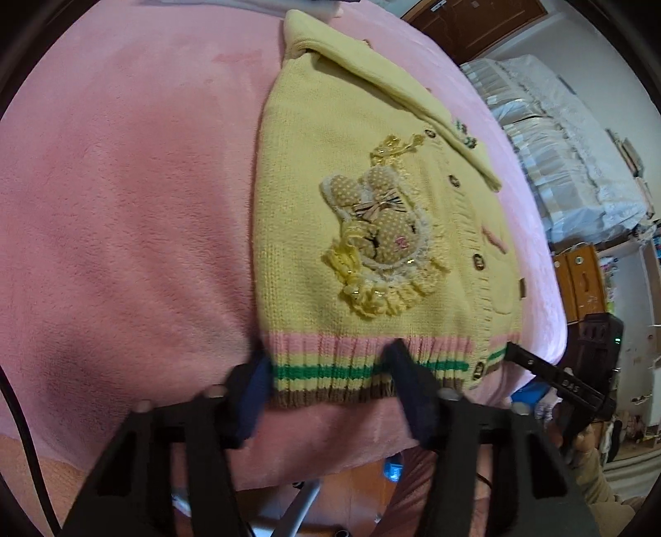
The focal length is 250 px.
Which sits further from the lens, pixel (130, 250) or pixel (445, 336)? Pixel (445, 336) is farther.
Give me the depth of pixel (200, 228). Close to 8.3 cm.
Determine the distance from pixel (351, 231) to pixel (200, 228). They're about 6.4 cm apart.
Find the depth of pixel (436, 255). 13.1 cm from the camera.
